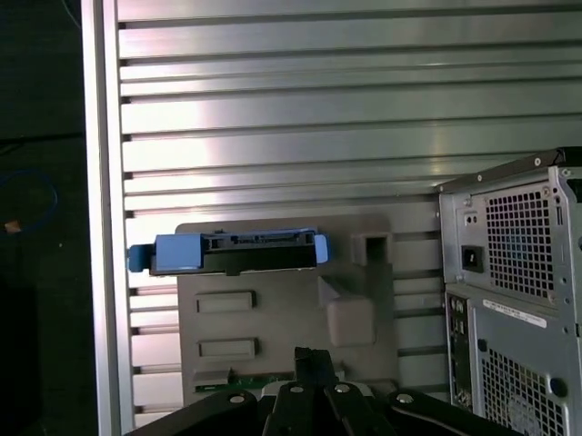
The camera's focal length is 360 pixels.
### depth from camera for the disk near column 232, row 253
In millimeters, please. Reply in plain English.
Depth: 214 millimetres.

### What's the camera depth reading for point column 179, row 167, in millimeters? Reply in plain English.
That's 370 millimetres.

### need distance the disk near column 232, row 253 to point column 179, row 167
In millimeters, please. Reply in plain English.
Approximately 191 millimetres.

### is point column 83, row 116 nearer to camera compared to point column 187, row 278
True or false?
false

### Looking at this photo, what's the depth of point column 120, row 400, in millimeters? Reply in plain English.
Point column 120, row 400 sits about 361 millimetres away.

